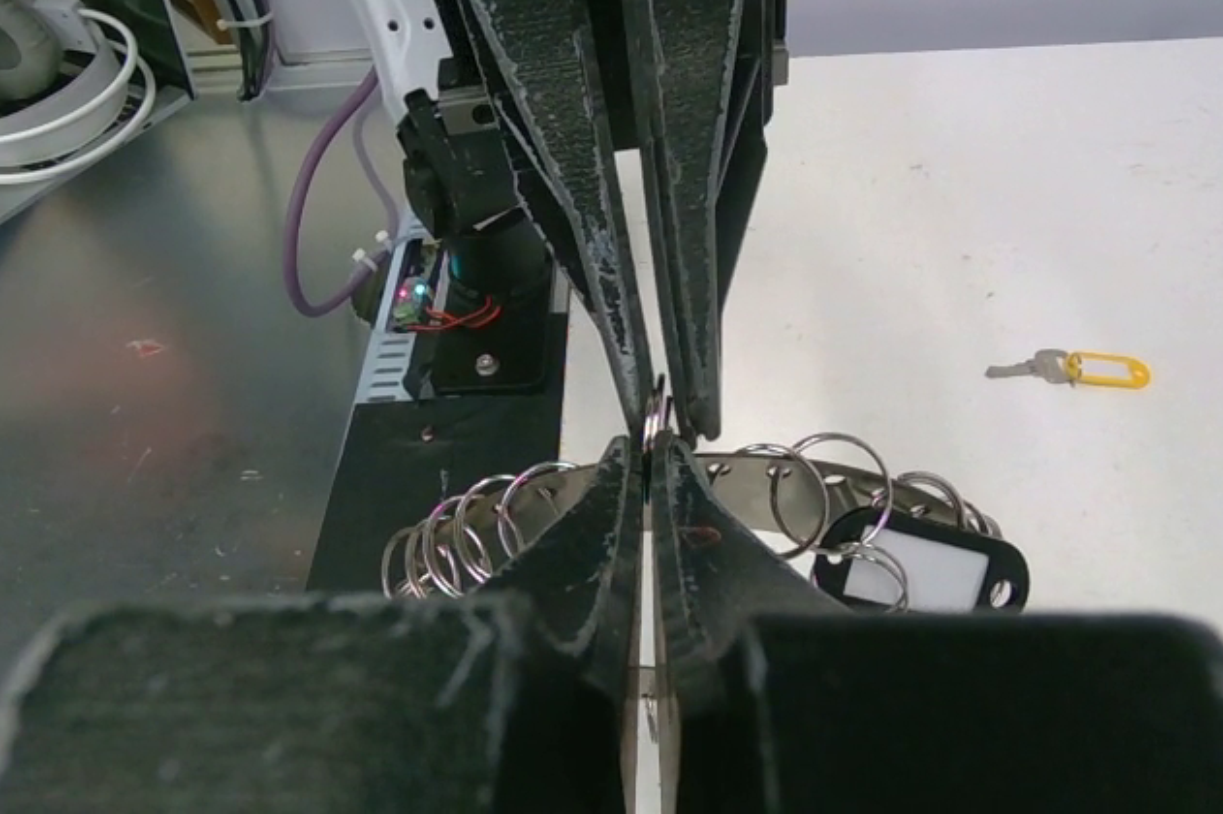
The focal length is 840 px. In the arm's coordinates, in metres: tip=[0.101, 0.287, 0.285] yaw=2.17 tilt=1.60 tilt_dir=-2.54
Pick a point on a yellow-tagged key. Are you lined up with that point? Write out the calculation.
Yellow-tagged key: pixel (1136, 376)
Going straight down, the gripper lands: below the image
Offset right in the image ≈ 0.268 m
Offset up in the image ≈ 0.225 m
Image right, in the arm's axes = (cos(yaw), sin(yaw)) = (cos(2.17), sin(2.17)) = (-0.564, 0.826)
Image up, in the arm's axes = (-sin(yaw), cos(yaw)) = (-0.826, -0.564)
Move = offset right · image right + offset up · image up = 0.268 · (-0.564, 0.826) + 0.225 · (-0.826, -0.564) = (-0.337, 0.094) m
Target = tip + move = (0.101, 0.287) + (-0.337, 0.094) = (-0.236, 0.381) m
Length of the move = √((-0.337)² + 0.094²) = 0.350 m
Lined up (within 0.02 m)? 0.350 ≥ 0.02, so no
